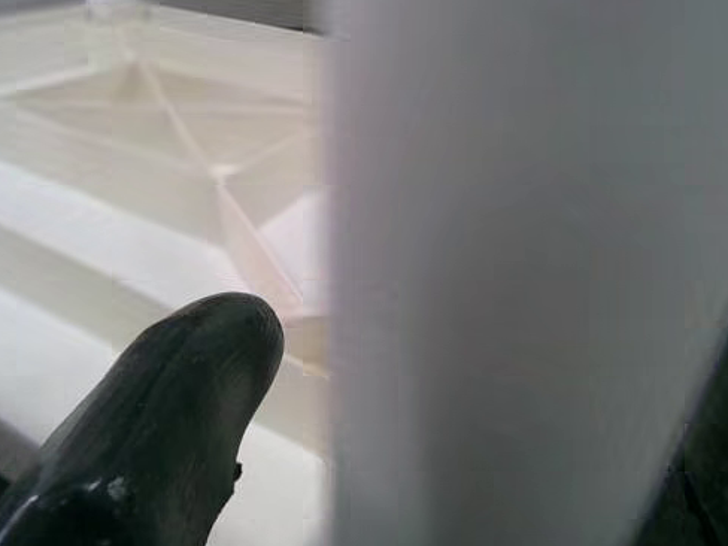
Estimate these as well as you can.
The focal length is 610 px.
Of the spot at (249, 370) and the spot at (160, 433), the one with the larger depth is the spot at (249, 370).
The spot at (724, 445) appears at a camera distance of 65 mm.
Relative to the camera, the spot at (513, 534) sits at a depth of 61 mm.
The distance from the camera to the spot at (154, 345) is 75 mm.
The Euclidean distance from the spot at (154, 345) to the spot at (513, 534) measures 47 mm.
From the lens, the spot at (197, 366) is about 74 mm away.
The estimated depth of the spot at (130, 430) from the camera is 63 mm.
